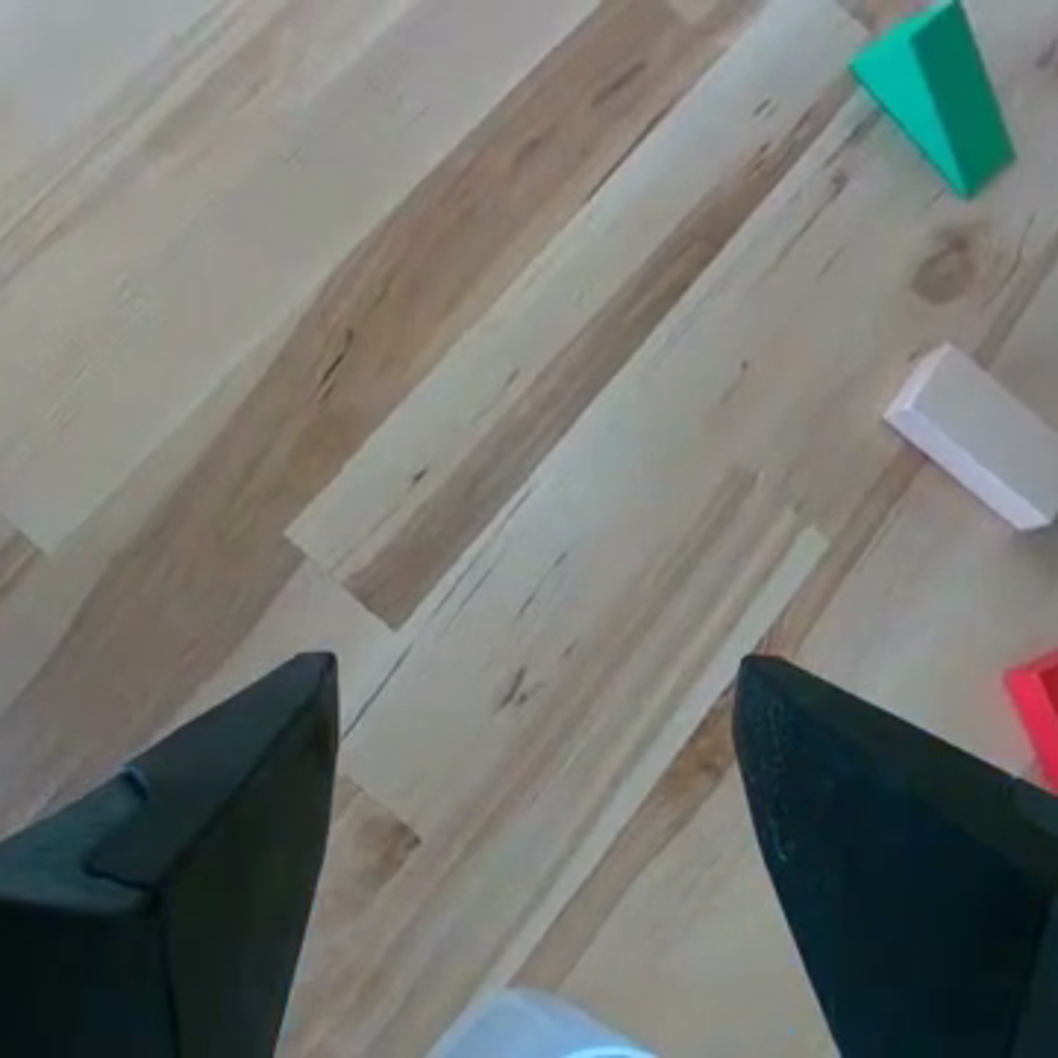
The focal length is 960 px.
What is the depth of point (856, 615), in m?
0.30
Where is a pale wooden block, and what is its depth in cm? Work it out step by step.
Position in the image: (965, 421)
Opposite edges: (956, 476), (1019, 402)
Size in the image = sqrt((1019 - 956)^2 + (476 - 402)^2) = 97 px
Actual size: about 3.2 cm
Distance from the camera = focal length * actual size / size in the image = 960 * 3.2 / 97 = 31.7 cm
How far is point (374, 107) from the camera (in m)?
0.31
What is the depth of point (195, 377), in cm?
28.4
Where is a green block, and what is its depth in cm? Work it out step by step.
Position in the image: (918, 69)
Opposite edges: (905, 134), (983, 67)
Size in the image = sqrt((983 - 905)^2 + (134 - 67)^2) = 103 px
Actual size: about 3.4 cm
Distance from the camera = focal length * actual size / size in the image = 960 * 3.4 / 103 = 31.7 cm
